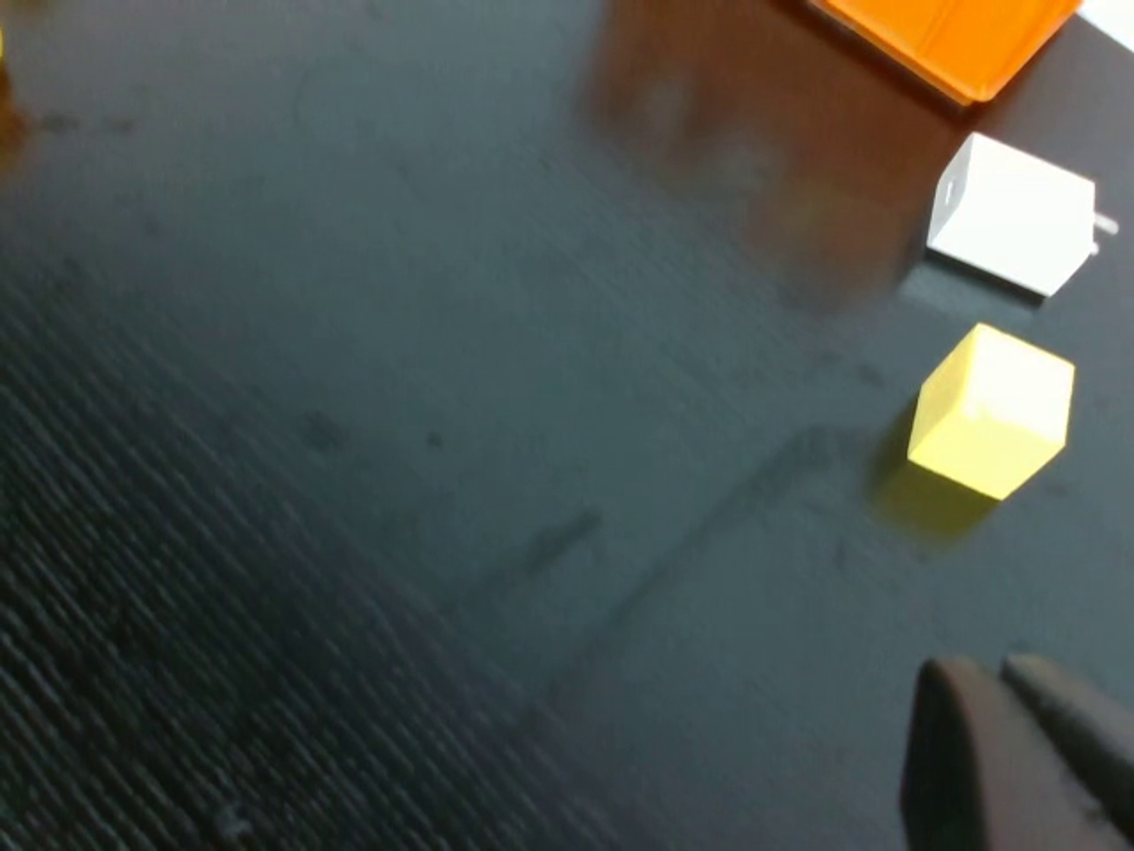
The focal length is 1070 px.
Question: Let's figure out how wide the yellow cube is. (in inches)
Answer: About 2.2 inches.

